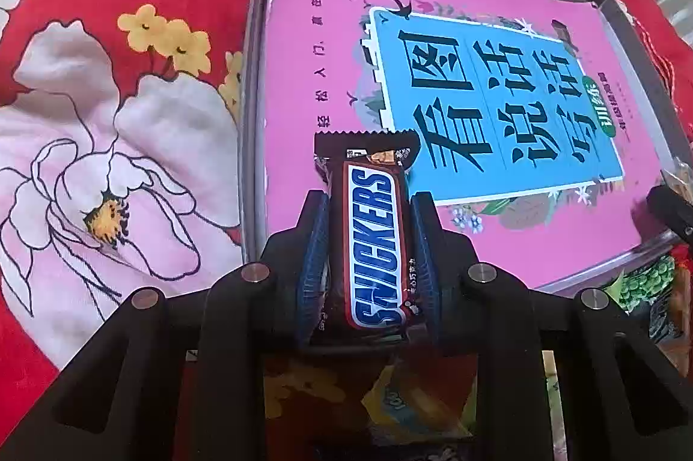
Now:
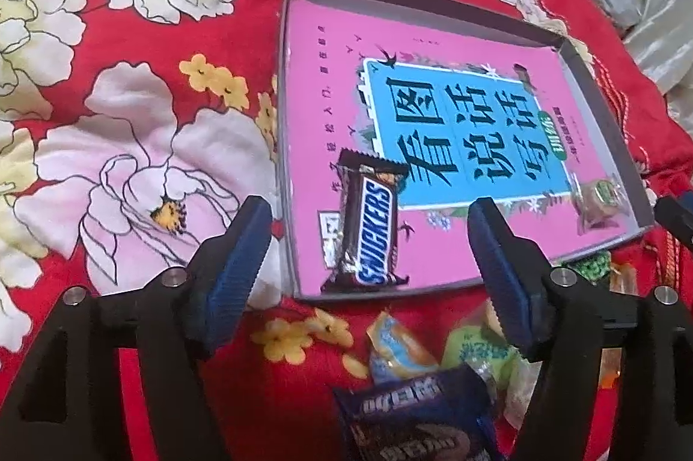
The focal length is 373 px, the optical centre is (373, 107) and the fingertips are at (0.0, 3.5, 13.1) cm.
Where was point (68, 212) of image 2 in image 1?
out of view
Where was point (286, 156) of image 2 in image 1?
[259, 135]
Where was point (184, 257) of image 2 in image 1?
[108, 280]
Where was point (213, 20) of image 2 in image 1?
out of view
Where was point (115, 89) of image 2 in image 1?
[47, 56]
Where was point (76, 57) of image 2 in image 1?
[10, 23]
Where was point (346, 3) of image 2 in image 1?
out of view
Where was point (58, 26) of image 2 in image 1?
out of view
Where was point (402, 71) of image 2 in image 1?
[419, 23]
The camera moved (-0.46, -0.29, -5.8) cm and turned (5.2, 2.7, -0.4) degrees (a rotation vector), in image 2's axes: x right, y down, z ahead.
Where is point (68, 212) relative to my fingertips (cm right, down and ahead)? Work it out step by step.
Match in image 1: out of view, so can't triangulate
Depth ≈ 12.1 cm
Right of the camera ≈ -13.8 cm
Down from the camera ≈ 4.8 cm
Offset = (right, down, depth) - fingertips = (-13.8, 4.8, 12.1) - (0.0, 3.5, 13.1) = (-13.8, 1.3, -1.0) cm
Would the fingertips close on that exact spot? no
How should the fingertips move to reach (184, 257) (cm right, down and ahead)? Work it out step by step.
Match in image 1: (108, 280)
Lens distortion: too large to triangulate
Depth ≈ 13.2 cm
Right of the camera ≈ -7.9 cm
Down from the camera ≈ 6.3 cm
Offset = (right, down, depth) - fingertips = (-7.9, 6.3, 13.2) - (0.0, 3.5, 13.1) = (-7.9, 2.8, 0.1) cm
Would the fingertips close on that exact spot? no
